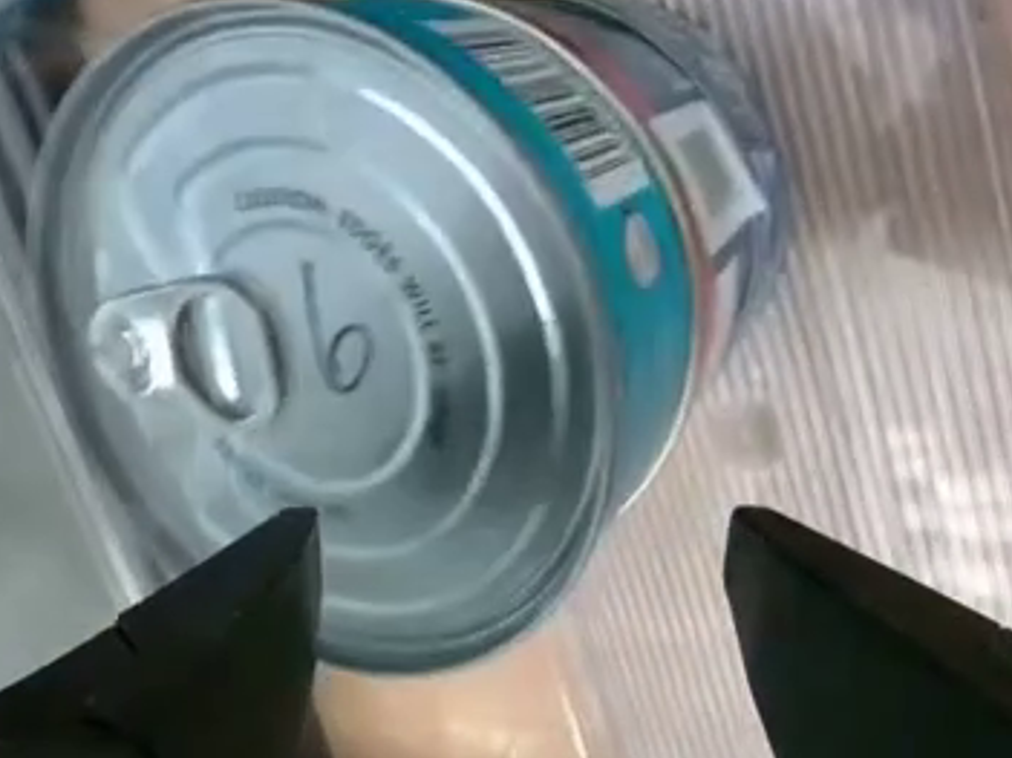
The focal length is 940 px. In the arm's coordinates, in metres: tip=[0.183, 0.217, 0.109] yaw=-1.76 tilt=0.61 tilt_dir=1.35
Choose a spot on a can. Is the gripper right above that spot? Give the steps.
Can: at (393, 318)
Going straight down, the gripper lands at: (560, 507)
Offset right in the image: about -0.021 m
Offset up in the image: about 0.023 m
Image right, in the arm's axes = (cos(yaw), sin(yaw)) = (cos(-1.76), sin(-1.76)) = (-0.188, -0.982)
Image up, in the arm's axes = (-sin(yaw), cos(yaw)) = (0.982, -0.188)
Move = offset right * image right + offset up * image up = -0.021 * (-0.188, -0.982) + 0.023 * (0.982, -0.188) = (0.027, 0.016) m
Target = tip + move = (0.183, 0.217) + (0.027, 0.016) = (0.210, 0.233) m
Distance to move = sqrt(0.027^2 + 0.016^2) = 0.031 m
Lined up (within 0.02 m)? 0.031 >= 0.02, so no
